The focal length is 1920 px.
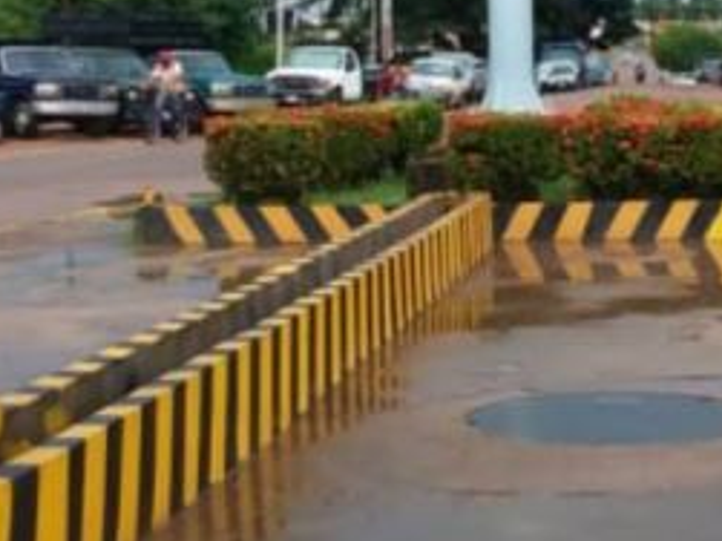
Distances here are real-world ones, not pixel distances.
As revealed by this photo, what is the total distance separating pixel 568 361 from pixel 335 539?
142 inches

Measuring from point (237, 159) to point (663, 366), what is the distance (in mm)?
8037

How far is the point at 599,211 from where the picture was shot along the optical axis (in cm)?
1604

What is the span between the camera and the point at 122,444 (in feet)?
20.4

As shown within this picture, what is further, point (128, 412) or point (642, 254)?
point (642, 254)

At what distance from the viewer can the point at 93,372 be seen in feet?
21.4

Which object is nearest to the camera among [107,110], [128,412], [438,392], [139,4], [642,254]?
[128,412]

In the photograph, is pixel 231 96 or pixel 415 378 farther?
pixel 231 96

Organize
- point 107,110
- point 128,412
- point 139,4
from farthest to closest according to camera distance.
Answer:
point 139,4 > point 107,110 > point 128,412

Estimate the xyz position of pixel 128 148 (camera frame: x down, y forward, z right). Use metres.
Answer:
(-2.12, 33.47, -4.00)

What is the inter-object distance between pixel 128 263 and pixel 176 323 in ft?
25.6

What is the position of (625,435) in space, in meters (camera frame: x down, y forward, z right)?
(0.69, 7.98, 1.10)

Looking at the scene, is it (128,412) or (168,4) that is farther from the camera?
(168,4)

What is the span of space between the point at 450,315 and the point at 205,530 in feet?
17.2

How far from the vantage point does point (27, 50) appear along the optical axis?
125 ft

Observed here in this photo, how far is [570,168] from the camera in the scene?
1664 centimetres

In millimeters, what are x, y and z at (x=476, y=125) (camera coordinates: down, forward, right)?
(-1281, 16880, 1014)

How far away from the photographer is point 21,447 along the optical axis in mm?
5833

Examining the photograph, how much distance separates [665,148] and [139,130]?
2338cm

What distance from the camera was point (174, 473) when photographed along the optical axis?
674 centimetres

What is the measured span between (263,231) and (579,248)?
283 cm

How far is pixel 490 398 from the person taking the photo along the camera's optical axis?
29.1 ft

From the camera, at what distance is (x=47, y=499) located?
558 cm
